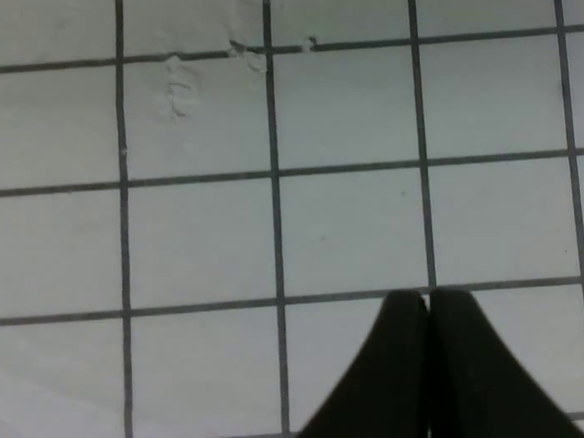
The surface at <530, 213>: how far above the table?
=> 0.0 centimeters
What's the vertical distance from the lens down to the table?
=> 24.7 centimeters
